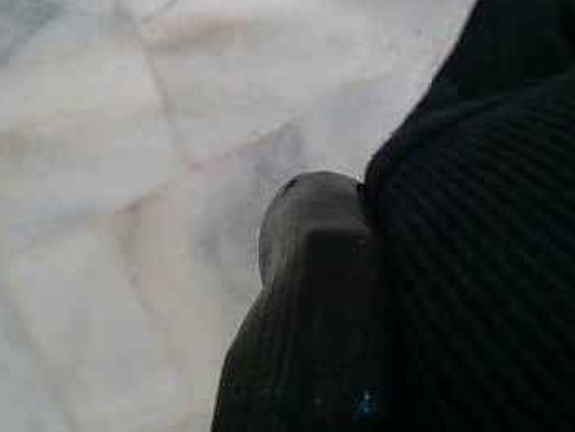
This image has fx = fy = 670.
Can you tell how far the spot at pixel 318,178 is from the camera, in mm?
91 millimeters
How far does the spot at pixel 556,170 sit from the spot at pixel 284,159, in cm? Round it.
70 centimeters
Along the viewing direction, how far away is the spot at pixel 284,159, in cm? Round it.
76 centimeters
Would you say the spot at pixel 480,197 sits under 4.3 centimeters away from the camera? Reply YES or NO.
NO
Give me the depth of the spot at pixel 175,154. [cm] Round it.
78 centimeters
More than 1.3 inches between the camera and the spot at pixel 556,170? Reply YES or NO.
YES
